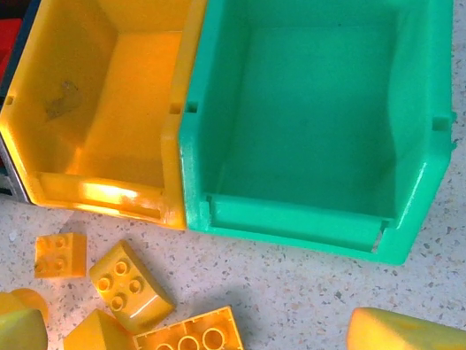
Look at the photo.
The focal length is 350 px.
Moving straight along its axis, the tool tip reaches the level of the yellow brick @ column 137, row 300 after 10 cm.
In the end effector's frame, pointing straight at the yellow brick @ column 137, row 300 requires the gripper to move down.
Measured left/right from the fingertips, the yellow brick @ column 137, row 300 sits 4 cm left.
